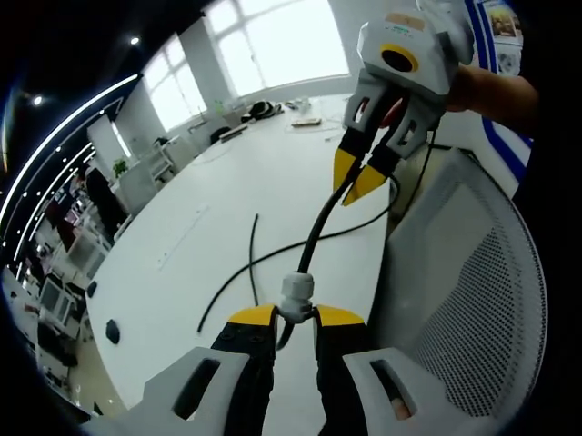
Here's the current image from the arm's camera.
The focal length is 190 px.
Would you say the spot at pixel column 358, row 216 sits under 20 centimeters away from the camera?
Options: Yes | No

No

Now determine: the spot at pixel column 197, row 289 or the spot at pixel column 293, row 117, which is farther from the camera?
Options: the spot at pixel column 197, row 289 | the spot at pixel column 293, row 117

the spot at pixel column 293, row 117

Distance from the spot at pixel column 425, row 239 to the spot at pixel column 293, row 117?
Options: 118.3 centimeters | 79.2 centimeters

118.3 centimeters

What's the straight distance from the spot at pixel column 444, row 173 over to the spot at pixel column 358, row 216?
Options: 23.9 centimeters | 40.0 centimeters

23.9 centimeters

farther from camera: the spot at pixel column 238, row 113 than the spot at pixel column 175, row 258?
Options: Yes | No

Yes

